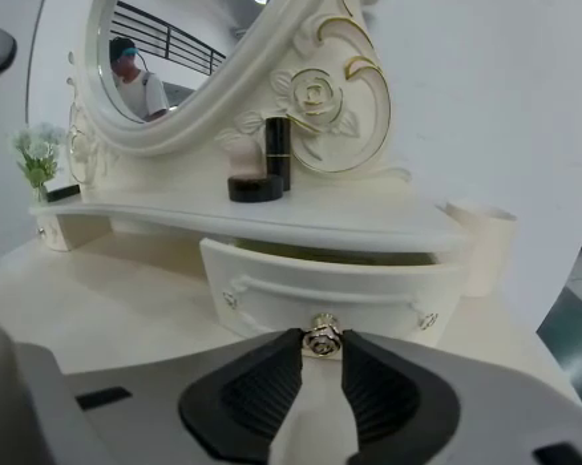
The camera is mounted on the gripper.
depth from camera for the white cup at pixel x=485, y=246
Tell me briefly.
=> Close to 13.2 cm.
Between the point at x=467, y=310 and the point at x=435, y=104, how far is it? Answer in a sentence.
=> It's about 23.8 cm.
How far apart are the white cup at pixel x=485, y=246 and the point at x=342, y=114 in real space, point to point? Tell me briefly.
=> Best guess: 19.6 cm.
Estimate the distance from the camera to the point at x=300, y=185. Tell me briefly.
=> Looks like 24.2 cm.
